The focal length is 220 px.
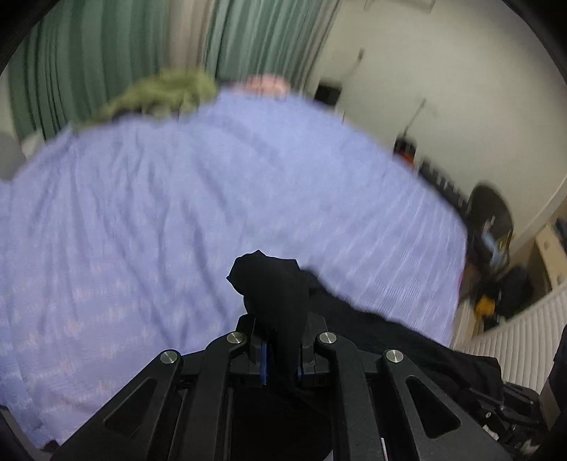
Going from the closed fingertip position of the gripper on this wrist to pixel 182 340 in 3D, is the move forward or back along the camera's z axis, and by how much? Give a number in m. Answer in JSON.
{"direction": "forward", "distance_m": 0.184}

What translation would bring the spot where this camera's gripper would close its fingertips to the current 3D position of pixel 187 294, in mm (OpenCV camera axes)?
(-173, 66, 239)

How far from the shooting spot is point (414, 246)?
0.636m

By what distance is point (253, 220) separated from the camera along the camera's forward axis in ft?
1.686

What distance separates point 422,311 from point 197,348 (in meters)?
0.574

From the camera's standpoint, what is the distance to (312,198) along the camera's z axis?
0.620m

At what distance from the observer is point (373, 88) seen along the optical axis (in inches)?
81.89

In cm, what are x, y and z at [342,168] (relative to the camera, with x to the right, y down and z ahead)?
(24.0, -27.9, 79.1)

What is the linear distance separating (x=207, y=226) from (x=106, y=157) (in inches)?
19.84

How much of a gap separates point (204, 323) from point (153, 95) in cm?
96.1

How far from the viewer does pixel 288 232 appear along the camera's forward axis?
523 mm

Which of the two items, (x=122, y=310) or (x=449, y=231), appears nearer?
(x=122, y=310)

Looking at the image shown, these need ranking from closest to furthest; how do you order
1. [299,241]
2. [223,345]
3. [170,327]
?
[223,345] → [170,327] → [299,241]

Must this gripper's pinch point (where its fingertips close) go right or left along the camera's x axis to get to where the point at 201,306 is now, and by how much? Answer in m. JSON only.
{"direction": "left", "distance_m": 0.144}

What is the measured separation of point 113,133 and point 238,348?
992 mm

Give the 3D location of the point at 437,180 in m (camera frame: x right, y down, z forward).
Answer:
(1.526, -0.583, 1.650)

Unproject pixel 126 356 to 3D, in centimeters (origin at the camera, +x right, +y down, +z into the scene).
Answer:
(-24.2, 18.2, 24.1)

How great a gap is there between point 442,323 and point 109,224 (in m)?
0.936

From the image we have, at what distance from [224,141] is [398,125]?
245.1cm

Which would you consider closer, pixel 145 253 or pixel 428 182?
pixel 145 253

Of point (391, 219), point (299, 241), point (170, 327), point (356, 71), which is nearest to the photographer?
point (170, 327)

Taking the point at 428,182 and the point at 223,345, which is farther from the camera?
the point at 428,182

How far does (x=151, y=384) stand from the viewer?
0.170 feet

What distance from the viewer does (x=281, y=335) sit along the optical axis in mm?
79

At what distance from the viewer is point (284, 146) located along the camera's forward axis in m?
0.770

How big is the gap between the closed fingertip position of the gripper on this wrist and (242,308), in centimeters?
28.3

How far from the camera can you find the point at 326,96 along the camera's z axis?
2321 mm
